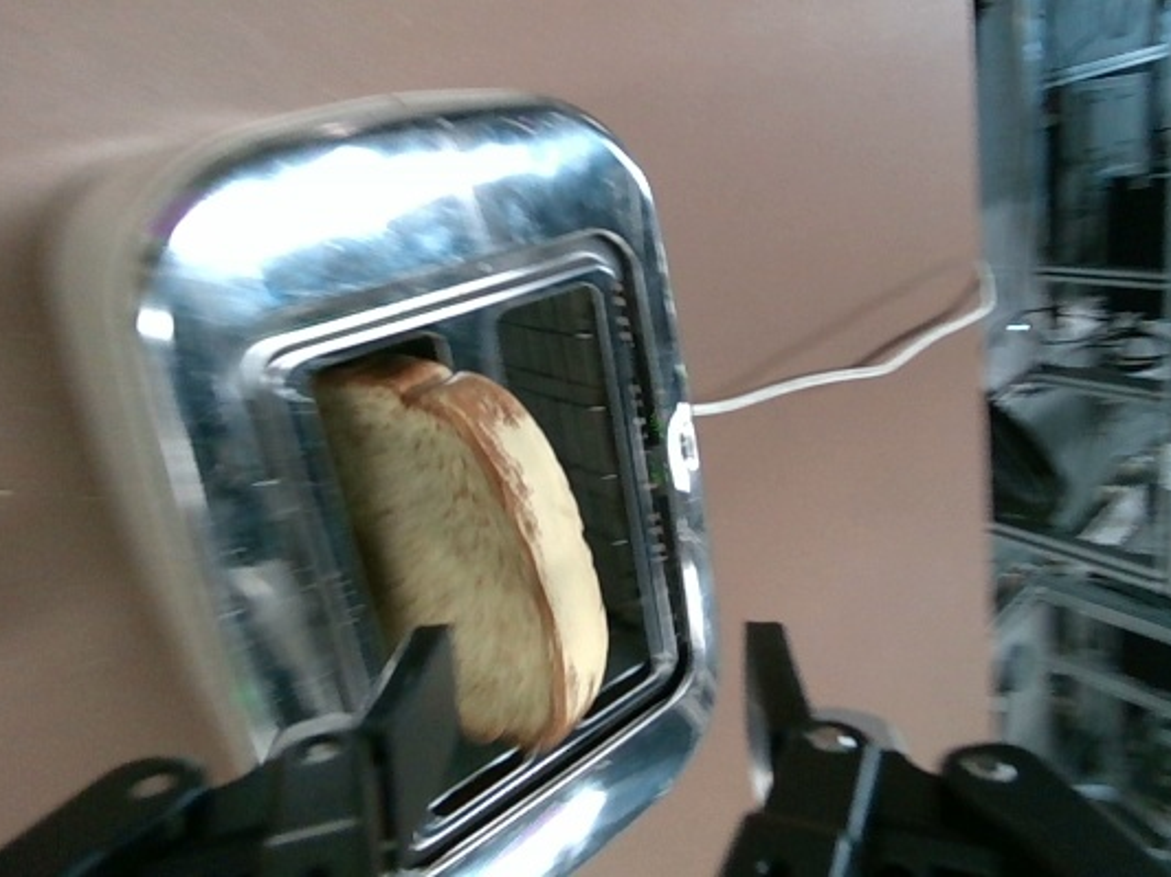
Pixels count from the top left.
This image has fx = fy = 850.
(1) Okay, and how long is the bread?
a) 1.8 centimeters b) 3.2 centimeters c) 10.4 centimeters d) 5.8 centimeters
Solution: c) 10.4 centimeters
(2) Tell me how far into the scene the bread sits, measured from the camera.
a) 11.2 centimeters b) 20.5 centimeters
Solution: b) 20.5 centimeters
